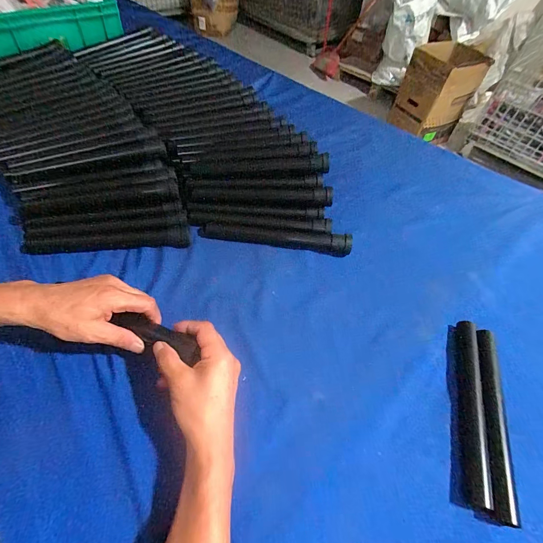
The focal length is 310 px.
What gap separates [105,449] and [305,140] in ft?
1.798

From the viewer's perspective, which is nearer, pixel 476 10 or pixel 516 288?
pixel 516 288

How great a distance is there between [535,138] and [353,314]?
187.2 centimetres

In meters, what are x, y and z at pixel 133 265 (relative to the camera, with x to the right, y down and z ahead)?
(-0.218, -0.009, 0.484)

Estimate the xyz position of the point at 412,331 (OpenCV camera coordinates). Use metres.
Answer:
(0.201, 0.085, 0.437)

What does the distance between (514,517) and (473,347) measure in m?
0.181

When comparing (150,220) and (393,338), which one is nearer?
(393,338)

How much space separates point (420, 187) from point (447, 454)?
484 millimetres

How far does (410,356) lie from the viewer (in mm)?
413

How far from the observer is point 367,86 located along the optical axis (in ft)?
7.487

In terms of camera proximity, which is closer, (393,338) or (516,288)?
(393,338)

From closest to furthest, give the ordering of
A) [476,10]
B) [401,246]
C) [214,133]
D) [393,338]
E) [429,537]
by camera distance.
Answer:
[429,537]
[393,338]
[401,246]
[214,133]
[476,10]

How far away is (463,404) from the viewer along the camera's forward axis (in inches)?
15.00

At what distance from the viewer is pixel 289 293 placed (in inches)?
18.72

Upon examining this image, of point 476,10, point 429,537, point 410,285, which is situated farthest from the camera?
point 476,10

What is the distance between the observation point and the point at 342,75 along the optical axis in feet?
7.528

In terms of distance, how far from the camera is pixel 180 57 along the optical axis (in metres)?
0.767

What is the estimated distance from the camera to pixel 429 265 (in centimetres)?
52.0

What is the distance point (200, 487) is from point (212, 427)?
1.85 inches

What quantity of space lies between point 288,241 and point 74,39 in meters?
0.797

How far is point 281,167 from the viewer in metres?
0.552

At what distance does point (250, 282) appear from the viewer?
0.482 metres

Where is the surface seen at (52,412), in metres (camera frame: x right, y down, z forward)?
(-0.262, 0.169, 0.366)
